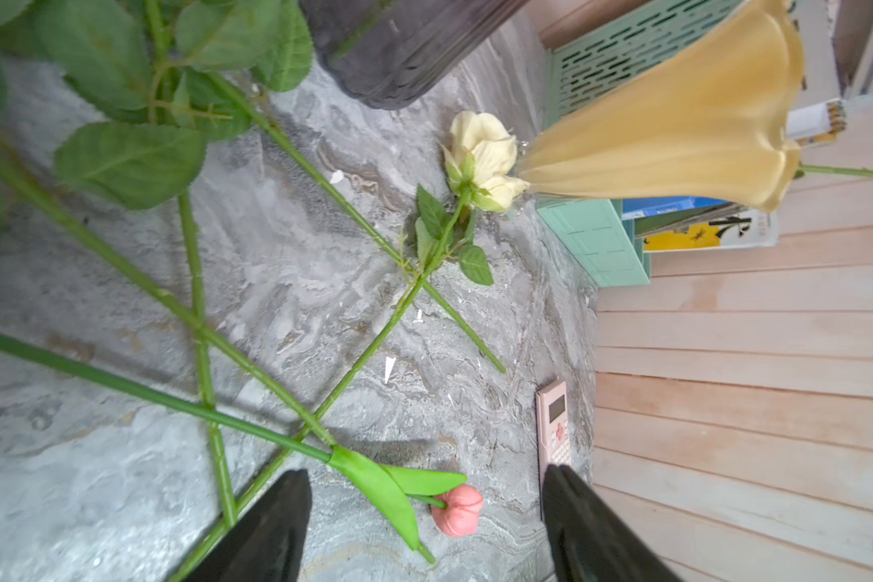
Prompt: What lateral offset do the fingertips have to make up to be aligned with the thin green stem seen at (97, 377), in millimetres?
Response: 123 millimetres left

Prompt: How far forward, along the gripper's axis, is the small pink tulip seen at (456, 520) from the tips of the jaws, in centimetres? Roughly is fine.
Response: 9 centimetres

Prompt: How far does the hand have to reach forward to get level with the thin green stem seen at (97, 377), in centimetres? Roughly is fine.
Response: 4 centimetres

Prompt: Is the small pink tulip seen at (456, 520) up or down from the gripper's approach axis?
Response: down

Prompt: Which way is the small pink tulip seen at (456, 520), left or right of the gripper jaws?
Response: right

